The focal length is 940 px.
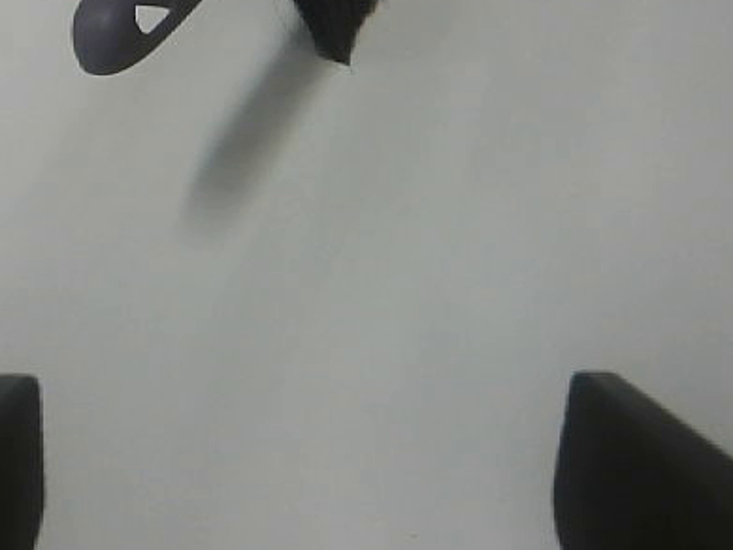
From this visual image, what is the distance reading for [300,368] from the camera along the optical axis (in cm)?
37.8

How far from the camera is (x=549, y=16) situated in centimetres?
50.7

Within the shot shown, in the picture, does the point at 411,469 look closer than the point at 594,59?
Yes

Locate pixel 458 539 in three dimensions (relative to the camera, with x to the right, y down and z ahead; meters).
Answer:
(0.032, 0.093, 0.347)

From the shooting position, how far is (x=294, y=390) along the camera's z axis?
0.37m

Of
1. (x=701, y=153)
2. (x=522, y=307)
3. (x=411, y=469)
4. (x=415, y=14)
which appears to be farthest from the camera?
(x=415, y=14)

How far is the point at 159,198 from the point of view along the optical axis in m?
0.42

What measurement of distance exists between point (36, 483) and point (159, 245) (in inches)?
11.59

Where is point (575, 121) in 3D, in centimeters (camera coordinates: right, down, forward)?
(10.2, -7.5, 46.4)

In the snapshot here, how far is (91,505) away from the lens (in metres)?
0.34

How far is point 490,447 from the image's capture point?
14.46 inches

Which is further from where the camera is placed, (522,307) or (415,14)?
(415,14)

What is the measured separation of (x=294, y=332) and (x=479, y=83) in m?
0.17

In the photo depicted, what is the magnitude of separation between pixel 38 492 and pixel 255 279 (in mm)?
282

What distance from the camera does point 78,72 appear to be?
0.46 metres

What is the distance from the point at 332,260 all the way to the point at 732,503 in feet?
1.05

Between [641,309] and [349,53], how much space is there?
19.1 centimetres

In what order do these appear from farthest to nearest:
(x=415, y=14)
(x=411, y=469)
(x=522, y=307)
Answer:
(x=415, y=14) > (x=522, y=307) > (x=411, y=469)

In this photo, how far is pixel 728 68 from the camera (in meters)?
0.49

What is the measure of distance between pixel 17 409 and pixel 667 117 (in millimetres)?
420

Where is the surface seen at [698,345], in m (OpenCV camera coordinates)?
(0.134, 0.028, 0.399)

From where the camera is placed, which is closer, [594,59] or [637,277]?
[637,277]

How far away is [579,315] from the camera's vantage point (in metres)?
0.40
